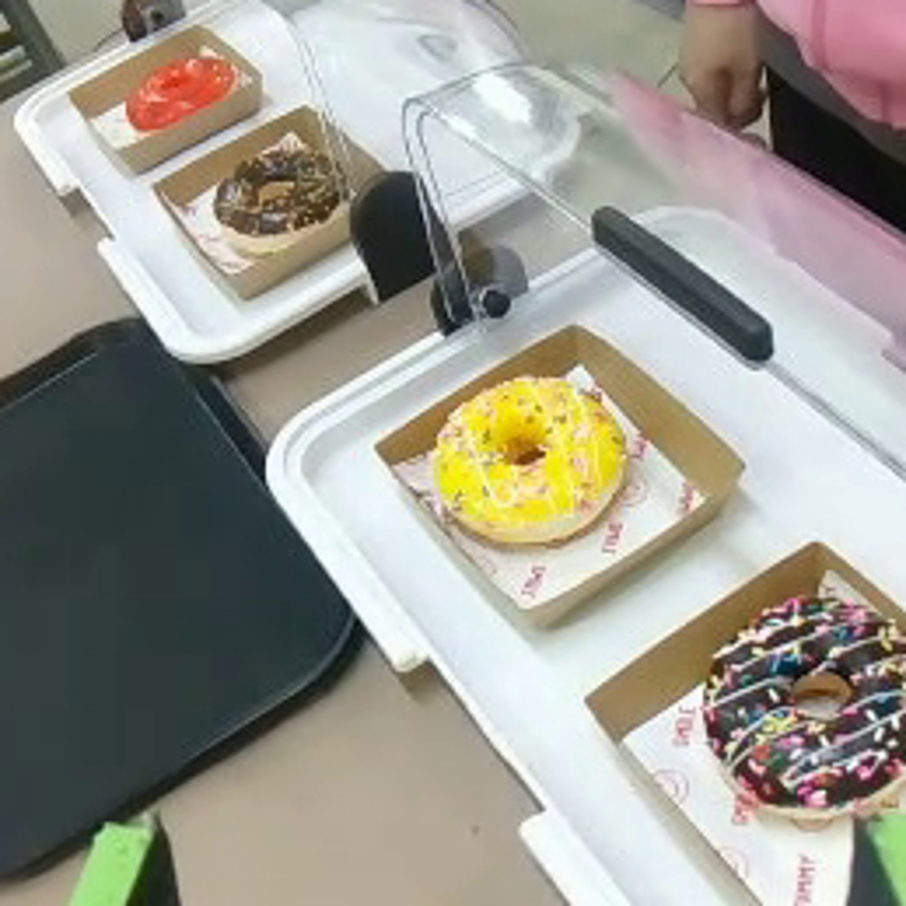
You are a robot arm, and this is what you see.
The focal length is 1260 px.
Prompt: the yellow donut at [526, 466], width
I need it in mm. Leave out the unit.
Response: 92

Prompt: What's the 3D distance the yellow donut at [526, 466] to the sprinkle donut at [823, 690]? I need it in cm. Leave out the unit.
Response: 19.8

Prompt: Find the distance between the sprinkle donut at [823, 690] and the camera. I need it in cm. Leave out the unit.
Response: 47.7

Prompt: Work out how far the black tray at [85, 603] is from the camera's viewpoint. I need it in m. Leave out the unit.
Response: 0.658

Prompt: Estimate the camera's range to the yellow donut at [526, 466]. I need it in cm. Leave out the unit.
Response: 61.6

